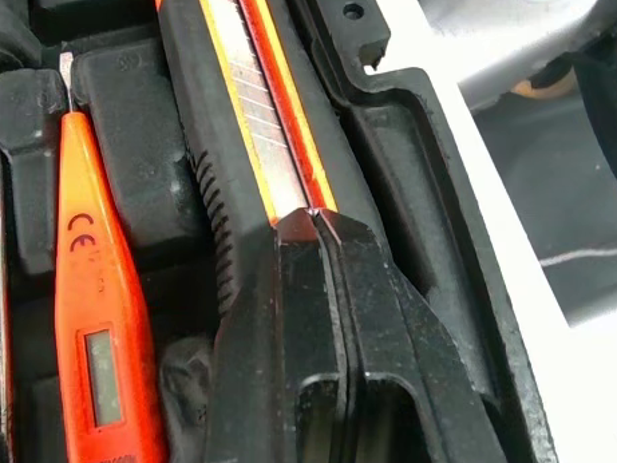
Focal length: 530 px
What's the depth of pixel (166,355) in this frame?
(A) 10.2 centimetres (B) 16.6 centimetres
(A) 10.2 centimetres
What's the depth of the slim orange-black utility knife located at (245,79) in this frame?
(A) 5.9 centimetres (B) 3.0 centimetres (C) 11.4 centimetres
(C) 11.4 centimetres
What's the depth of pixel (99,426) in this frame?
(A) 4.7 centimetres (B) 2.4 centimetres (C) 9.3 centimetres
(C) 9.3 centimetres
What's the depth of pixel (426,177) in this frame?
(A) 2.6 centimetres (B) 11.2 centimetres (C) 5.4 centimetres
(B) 11.2 centimetres
